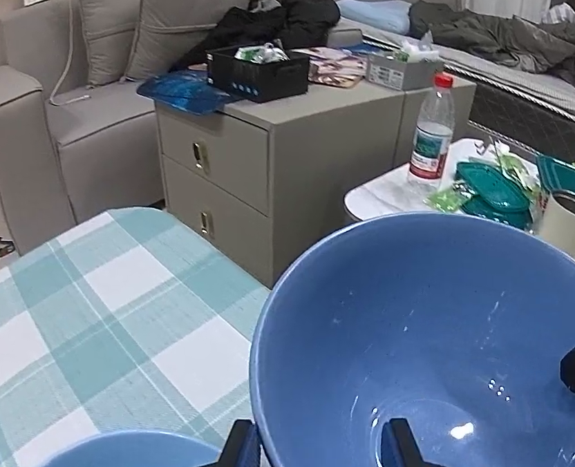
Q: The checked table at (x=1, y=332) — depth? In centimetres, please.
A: The estimated depth of the checked table at (x=1, y=332) from the camera is 36 centimetres.
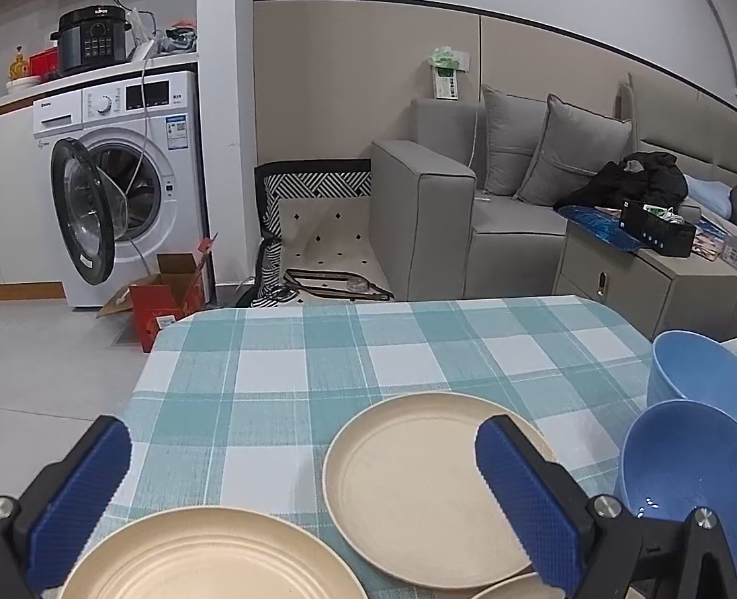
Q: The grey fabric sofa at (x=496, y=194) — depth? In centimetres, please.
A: The estimated depth of the grey fabric sofa at (x=496, y=194) from the camera is 166 centimetres.
